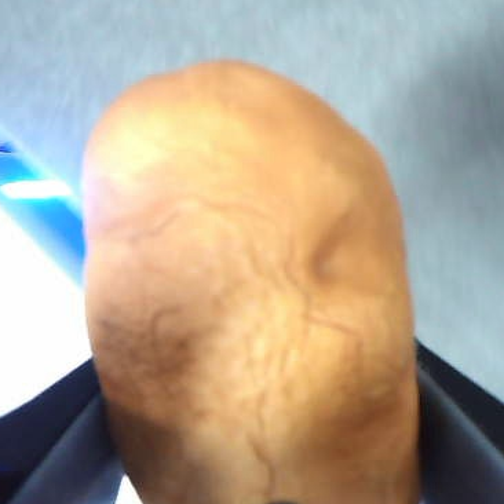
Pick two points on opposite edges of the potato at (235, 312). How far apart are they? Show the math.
Actual size ≈ 4.8 cm
Endpoints: (89, 319), (411, 305)
Size in pixels = √((411 - 89)² + (319 - 305)²) = 322 px
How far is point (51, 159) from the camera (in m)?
0.260
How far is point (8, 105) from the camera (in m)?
0.259
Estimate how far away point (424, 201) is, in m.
0.243
